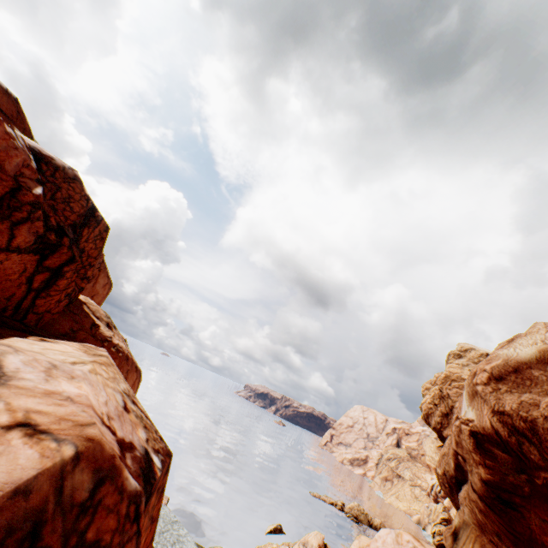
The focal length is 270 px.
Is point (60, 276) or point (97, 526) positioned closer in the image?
point (97, 526)

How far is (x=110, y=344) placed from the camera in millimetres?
18953

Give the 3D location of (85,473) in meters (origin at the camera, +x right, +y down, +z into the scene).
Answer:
(-3.36, 3.54, 4.87)

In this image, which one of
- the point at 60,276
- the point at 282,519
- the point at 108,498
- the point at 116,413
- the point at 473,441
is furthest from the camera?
the point at 282,519

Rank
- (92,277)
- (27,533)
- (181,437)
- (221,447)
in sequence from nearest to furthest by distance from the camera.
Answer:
1. (27,533)
2. (92,277)
3. (181,437)
4. (221,447)

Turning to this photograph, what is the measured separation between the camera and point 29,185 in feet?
37.5

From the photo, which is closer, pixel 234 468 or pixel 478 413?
pixel 478 413

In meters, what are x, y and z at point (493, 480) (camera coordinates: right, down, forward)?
(11.02, 10.37, 13.74)

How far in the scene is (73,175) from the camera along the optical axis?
15062mm

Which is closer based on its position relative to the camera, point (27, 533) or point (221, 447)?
point (27, 533)

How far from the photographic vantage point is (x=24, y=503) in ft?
13.0

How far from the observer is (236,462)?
200 ft

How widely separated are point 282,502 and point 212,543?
24492 mm

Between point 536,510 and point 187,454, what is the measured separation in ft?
182

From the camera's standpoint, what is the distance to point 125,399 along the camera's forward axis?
332 inches

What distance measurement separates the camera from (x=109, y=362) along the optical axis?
944 cm

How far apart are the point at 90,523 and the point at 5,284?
36.5ft

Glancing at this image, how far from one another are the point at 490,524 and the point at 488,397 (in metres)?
6.69

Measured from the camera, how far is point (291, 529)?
1629 inches

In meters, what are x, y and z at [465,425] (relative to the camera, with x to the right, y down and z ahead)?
(10.78, 8.56, 15.43)

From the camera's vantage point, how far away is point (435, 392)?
2061 inches

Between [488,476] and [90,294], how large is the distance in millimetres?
39910

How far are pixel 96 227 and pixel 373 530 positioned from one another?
74225mm
